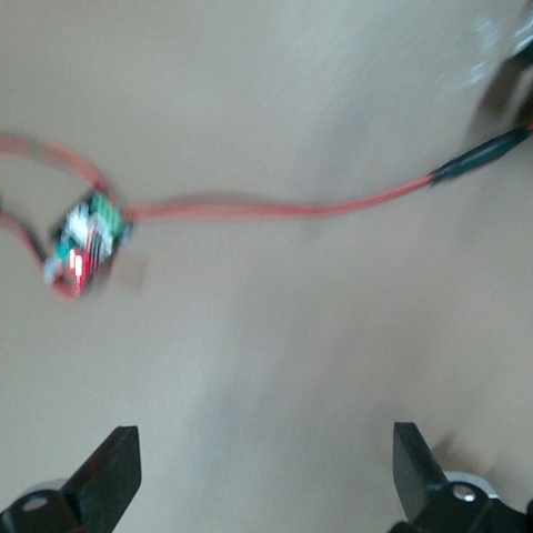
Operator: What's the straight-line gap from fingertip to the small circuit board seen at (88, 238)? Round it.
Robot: approx. 18 cm
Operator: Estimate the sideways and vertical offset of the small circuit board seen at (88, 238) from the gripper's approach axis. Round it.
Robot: 12 cm to the left, 7 cm up
